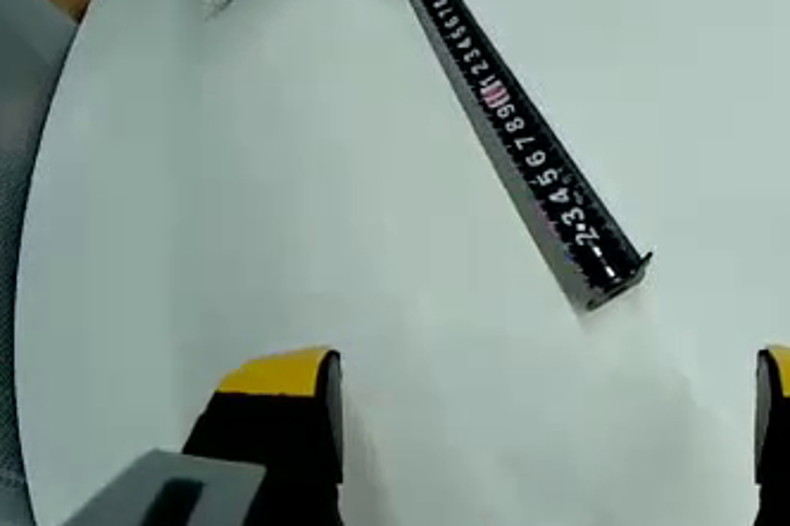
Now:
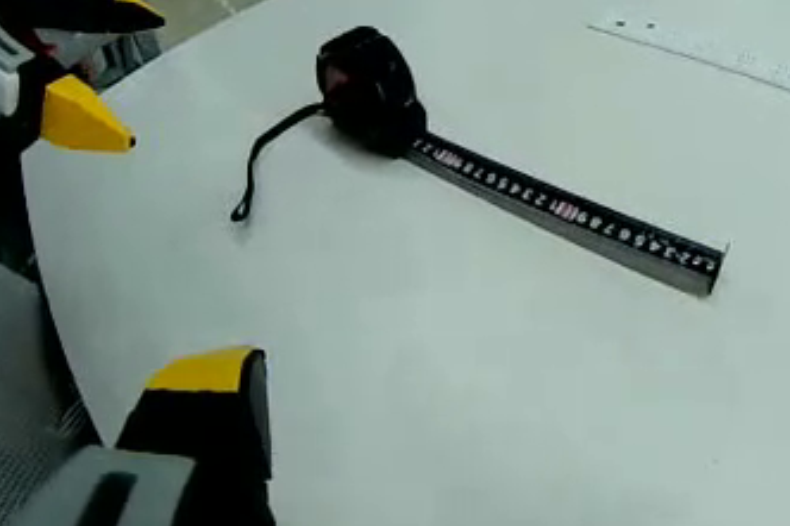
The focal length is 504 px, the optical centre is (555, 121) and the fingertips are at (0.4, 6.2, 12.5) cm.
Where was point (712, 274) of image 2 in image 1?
[613, 287]
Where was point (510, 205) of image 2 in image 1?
[446, 62]
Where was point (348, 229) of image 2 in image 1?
[295, 32]
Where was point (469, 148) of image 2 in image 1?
out of view
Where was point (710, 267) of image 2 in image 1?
[612, 275]
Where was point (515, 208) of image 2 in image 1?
[449, 67]
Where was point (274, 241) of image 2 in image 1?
[235, 25]
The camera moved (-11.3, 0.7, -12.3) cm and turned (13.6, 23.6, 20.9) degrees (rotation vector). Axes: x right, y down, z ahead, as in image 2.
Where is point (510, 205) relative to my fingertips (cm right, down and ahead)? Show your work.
Same point in image 1: (446, 62)
Lens distortion: small
Corrected for the turn = (446, 62) rotated by (-13.6, -23.6, -20.9) degrees = (199, 278)
Parallax in x = 199 − 510 = -311 px
Pixels from centre = 199 − 555 = -356 px
Depth = (focal length × move right − pixels from centre × move ahead) / parallax = (504 × (-11.3) − (-356) × (-12.3)) / (-311) = (-5695.2 − 4378.8) / (-311) = -10074 / (-311) = 32.4 cm
Right of the camera = (x − centre x) × depth / focal length = (510 − 555) × 32.4 / 504 = -2.9 cm
Down from the camera = (y − centre y) × depth / focal length = (205 − 121) × 32.4 / 504 = 5.4 cm
Offset = (right, down, depth) − fingertips = (-2.9, 5.4, 32.4) − (0.4, 6.2, 12.5) = (-3.3, -0.8, 19.9) cm
Is that point where the fingertips would close? no
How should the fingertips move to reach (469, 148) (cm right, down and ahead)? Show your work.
Same point in image 1: out of view, so can't triangulate
Depth ≈ 37.8 cm
Right of the camera = (x − centre x) × depth / focal length = (469 − 555) × 37.8 / 504 = -6.4 cm
Down from the camera = (y − centre y) × depth / focal length = (148 − 121) × 37.8 / 504 = 2.0 cm
Offset = (right, down, depth) − fingertips = (-6.4, 2.0, 37.8) − (0.4, 6.2, 12.5) = (-6.8, -4.2, 25.3) cm
Is that point where the fingertips would close? no
